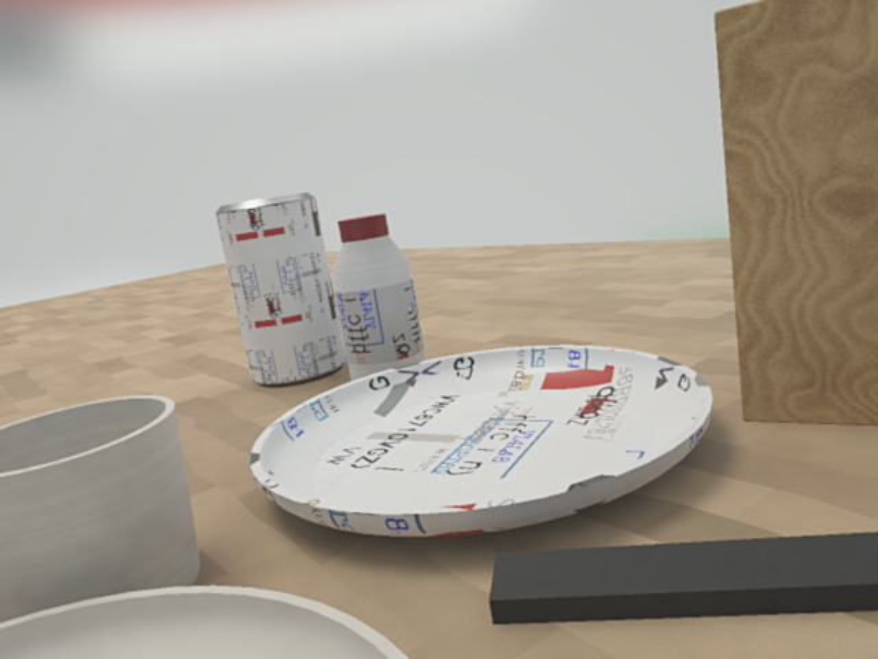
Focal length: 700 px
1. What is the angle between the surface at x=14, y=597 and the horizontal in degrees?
85
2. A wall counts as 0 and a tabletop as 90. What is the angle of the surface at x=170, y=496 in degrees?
4
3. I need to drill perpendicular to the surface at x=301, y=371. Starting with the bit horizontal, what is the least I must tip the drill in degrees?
1
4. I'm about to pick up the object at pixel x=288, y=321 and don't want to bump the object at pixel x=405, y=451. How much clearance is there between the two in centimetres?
9
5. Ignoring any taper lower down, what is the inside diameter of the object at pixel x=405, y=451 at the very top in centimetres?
18
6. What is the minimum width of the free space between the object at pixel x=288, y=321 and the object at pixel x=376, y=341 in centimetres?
2
